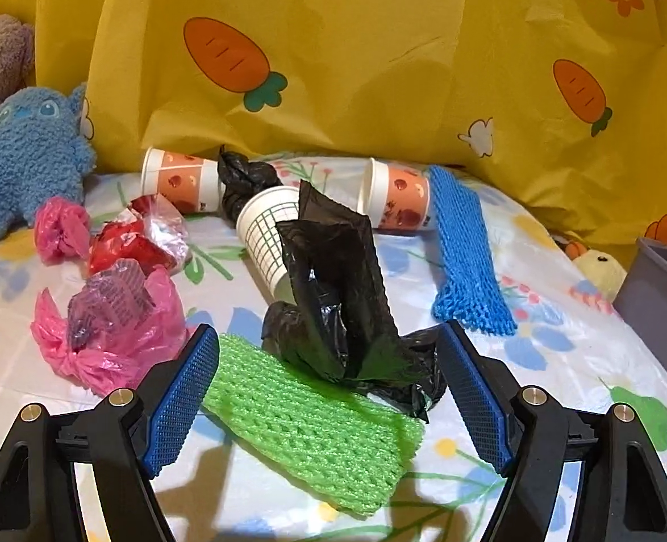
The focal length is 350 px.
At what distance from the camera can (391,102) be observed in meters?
0.384

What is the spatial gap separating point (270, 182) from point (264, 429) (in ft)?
0.767

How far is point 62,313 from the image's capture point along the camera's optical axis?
0.686 ft

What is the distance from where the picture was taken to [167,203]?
28.7 centimetres

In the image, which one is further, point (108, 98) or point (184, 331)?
point (108, 98)

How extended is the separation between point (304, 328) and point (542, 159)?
1.768 ft

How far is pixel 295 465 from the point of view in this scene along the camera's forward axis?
14.0 centimetres

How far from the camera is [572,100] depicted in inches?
16.75

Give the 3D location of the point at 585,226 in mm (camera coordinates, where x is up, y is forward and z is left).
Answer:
(77, 557, -507)

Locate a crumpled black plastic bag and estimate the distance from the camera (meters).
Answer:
[341, 310], 0.143 meters

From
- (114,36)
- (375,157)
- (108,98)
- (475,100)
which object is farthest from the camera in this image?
(375,157)

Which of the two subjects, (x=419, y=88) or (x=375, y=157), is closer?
(x=419, y=88)

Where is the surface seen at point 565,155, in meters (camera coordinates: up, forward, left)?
(0.192, 0.486, -0.411)

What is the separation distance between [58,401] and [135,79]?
317mm

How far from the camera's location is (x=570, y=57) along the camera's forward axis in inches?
14.93

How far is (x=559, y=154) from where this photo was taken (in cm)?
48.4

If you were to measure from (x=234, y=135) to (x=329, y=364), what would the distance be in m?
0.393

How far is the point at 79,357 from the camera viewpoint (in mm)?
150

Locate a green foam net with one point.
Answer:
(316,426)
